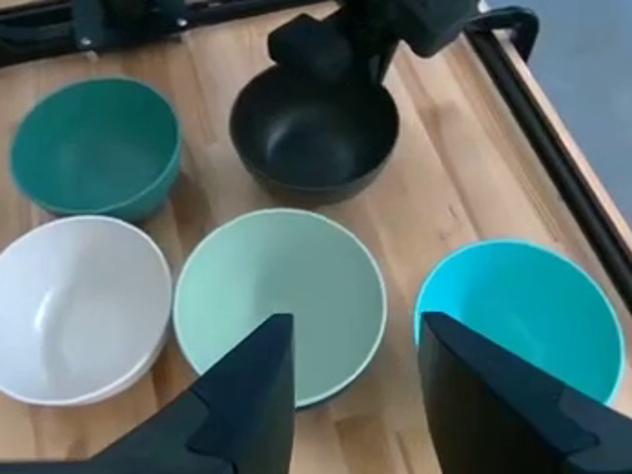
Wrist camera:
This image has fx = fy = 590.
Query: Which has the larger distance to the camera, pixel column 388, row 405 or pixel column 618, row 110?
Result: pixel column 618, row 110
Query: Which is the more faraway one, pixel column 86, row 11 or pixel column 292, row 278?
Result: pixel column 86, row 11
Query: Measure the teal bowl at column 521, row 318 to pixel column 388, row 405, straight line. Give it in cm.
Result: 13.1 cm
